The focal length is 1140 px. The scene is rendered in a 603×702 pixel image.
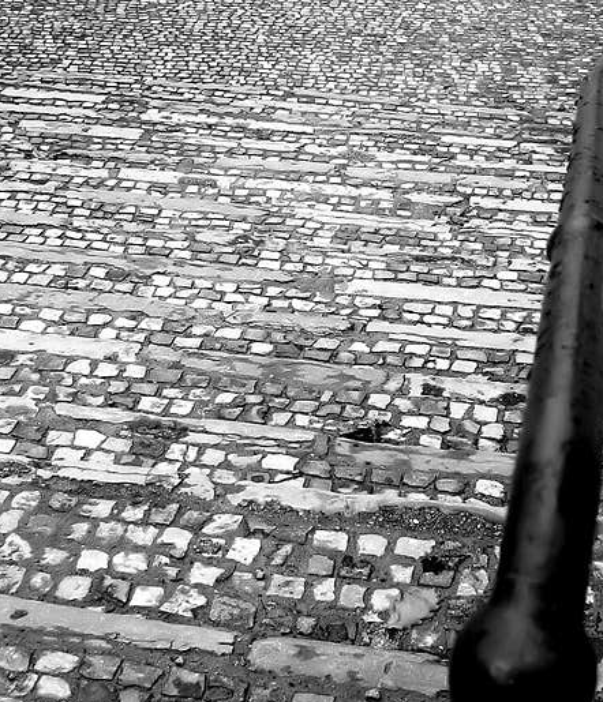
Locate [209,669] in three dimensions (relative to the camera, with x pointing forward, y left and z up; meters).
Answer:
(2.89, 0.24, -0.82)

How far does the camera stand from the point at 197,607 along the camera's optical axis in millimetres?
3088

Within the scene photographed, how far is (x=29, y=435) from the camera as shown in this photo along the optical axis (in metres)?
3.76

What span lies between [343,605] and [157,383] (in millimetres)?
1280

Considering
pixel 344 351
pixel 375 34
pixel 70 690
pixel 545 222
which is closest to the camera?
pixel 70 690

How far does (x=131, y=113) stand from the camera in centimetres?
652

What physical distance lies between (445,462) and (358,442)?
299 millimetres

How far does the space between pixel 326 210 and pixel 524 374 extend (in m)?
1.66

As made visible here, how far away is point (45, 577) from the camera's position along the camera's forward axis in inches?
125

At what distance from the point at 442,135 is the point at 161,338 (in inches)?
104

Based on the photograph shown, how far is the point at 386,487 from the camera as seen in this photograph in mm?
3579

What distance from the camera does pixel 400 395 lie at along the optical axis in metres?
4.05

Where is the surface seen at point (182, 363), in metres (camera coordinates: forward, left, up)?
(4.19, 0.44, -0.05)

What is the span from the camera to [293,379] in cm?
412

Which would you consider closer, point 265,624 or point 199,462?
point 265,624

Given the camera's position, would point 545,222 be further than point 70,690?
Yes

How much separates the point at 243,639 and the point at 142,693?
0.32m

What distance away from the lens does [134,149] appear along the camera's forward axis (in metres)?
6.05

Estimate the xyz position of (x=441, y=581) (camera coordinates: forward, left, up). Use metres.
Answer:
(3.21, -0.40, -0.65)

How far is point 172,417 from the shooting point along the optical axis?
388 centimetres

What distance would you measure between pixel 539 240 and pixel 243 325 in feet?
5.06

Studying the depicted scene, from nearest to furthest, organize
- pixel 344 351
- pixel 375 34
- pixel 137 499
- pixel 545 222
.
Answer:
pixel 137 499, pixel 344 351, pixel 545 222, pixel 375 34

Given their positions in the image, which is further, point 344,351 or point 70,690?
point 344,351
